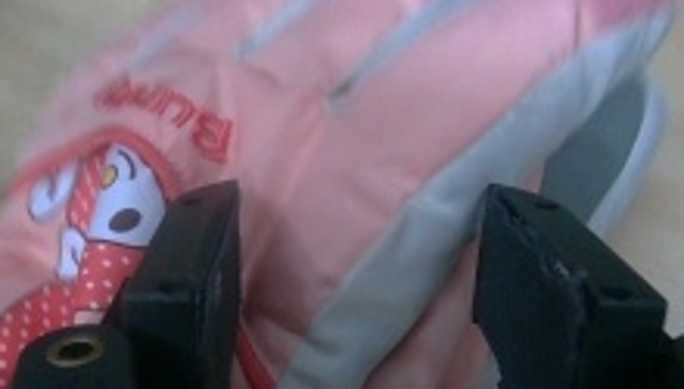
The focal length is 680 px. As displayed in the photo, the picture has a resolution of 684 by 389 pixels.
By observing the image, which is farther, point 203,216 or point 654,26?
point 654,26

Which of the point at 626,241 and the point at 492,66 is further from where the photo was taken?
the point at 626,241

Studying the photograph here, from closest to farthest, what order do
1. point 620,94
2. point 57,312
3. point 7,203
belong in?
point 57,312, point 7,203, point 620,94

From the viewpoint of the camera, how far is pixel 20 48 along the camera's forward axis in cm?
22.1

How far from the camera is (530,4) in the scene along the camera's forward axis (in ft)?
0.337

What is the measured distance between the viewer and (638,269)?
7.02 inches

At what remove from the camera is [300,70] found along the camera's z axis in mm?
101

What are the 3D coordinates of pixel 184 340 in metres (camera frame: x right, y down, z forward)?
(-0.016, 0.015, 0.069)

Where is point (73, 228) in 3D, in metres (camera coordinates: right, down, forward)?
(-0.037, 0.005, 0.090)

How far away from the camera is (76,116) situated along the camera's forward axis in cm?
10.5

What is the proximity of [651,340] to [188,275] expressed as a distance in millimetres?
48

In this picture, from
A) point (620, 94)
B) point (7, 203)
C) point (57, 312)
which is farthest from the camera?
point (620, 94)

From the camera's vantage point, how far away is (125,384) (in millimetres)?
61

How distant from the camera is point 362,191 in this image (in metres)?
0.090

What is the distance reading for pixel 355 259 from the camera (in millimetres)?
88

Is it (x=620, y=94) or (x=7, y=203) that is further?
(x=620, y=94)

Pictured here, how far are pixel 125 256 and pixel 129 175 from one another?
1.2 cm

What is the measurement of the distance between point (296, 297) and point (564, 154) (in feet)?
0.316

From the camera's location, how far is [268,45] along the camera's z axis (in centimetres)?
10.9

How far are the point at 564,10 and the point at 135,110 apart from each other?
64mm

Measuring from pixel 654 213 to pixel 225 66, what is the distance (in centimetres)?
13.2

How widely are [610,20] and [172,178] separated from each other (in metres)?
0.068

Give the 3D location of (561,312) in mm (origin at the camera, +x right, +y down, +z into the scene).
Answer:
(24, 13, 75)
